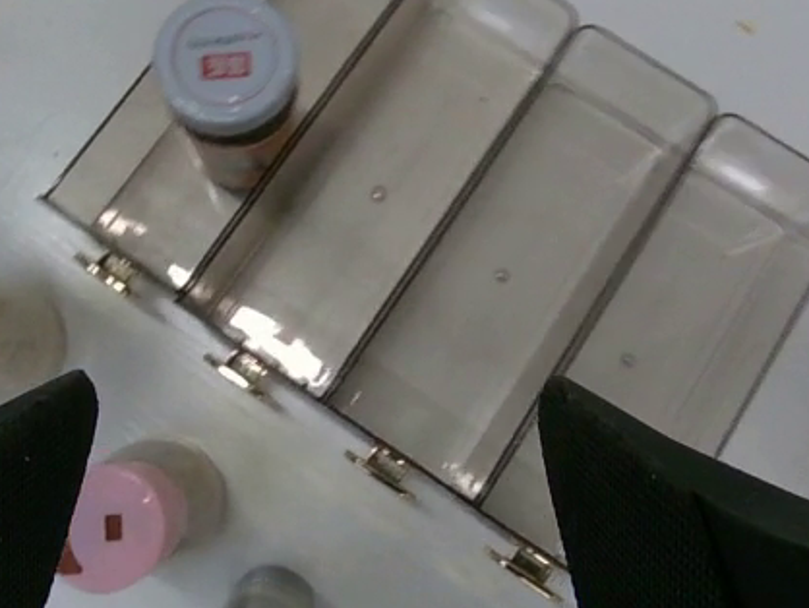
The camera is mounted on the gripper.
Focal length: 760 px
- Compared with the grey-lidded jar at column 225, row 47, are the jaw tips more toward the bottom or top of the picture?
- bottom
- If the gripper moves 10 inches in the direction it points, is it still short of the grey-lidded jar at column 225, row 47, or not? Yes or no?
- no
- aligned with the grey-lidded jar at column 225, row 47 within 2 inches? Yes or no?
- no
